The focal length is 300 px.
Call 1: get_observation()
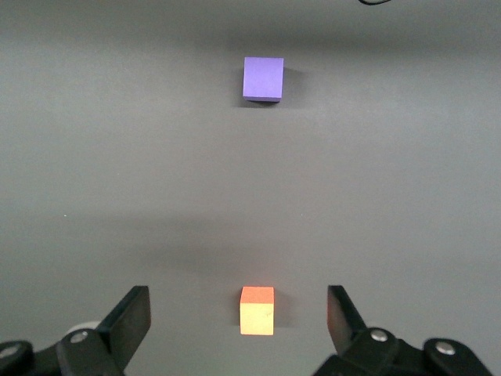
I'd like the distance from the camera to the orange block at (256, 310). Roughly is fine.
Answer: 55 cm or so.
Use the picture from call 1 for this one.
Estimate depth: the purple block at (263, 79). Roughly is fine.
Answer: It's roughly 47 cm from the lens.
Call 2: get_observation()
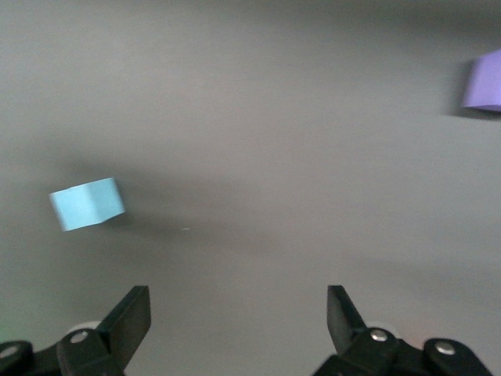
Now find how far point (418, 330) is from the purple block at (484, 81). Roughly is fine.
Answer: That's roughly 35 cm.
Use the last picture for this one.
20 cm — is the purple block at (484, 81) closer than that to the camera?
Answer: no
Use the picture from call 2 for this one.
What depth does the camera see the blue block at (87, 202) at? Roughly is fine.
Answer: It's about 43 cm away.
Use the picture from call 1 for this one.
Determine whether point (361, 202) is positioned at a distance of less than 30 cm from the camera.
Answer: no
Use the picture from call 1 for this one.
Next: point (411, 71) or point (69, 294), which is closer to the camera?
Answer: Point (411, 71), I think.
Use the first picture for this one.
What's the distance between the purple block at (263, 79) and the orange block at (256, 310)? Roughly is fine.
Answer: Close to 40 cm.
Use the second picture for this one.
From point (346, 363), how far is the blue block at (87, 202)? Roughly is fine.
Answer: Roughly 43 cm.
